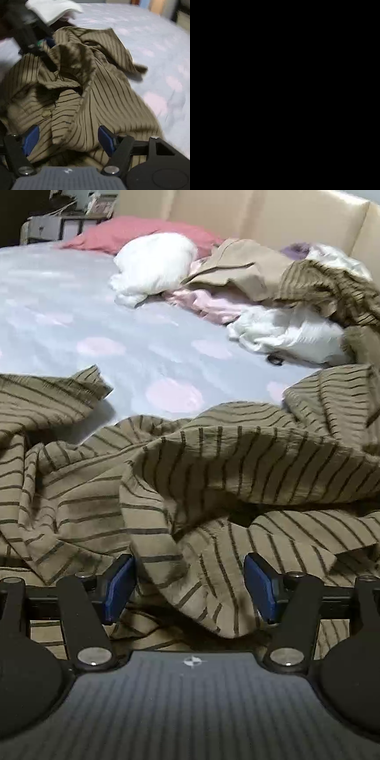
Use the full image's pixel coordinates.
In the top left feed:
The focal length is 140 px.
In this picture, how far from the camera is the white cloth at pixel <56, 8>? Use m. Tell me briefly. 0.418 m, roughly.
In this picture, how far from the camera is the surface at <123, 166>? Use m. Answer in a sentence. I'd estimate 0.063 m.
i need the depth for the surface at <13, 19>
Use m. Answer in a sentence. The depth is 0.181 m.
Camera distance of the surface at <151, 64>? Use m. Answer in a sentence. I'd say 0.478 m.
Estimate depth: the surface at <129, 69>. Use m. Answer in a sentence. I'd estimate 0.389 m.
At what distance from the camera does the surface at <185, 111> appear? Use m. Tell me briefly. Maybe 0.358 m.
